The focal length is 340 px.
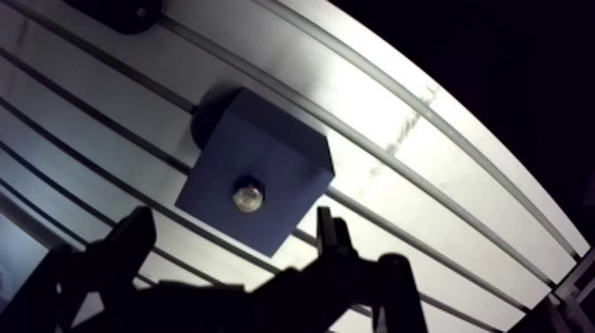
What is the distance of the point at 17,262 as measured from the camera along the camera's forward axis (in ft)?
1.063

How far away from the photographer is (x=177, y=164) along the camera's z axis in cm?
28.1

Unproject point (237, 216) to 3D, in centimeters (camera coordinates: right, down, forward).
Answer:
(-3.5, 2.6, 21.1)

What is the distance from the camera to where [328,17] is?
222 millimetres

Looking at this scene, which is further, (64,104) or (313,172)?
(64,104)

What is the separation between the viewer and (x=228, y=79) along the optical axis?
0.799 feet

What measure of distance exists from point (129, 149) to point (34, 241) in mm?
189

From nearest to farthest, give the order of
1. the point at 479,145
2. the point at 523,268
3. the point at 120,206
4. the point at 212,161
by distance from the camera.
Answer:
the point at 212,161, the point at 479,145, the point at 120,206, the point at 523,268

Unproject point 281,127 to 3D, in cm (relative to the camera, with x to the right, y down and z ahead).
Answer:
(-0.8, -3.0, 21.4)

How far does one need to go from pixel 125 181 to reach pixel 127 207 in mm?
29

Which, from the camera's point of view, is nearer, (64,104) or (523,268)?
(64,104)

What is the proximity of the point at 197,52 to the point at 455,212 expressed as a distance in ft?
0.869

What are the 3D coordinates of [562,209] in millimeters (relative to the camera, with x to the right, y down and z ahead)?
(299, 37, 289)

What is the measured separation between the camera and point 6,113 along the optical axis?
253 mm

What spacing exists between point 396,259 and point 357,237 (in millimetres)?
186

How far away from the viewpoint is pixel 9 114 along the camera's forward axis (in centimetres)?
25.4

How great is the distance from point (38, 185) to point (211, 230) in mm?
202

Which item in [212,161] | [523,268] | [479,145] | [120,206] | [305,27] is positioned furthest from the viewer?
[523,268]

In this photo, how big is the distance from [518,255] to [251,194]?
1.044ft

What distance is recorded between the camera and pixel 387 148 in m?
0.264

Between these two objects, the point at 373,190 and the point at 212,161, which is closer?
the point at 212,161

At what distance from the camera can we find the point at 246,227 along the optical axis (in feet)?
0.702

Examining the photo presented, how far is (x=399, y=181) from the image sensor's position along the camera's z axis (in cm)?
27.6
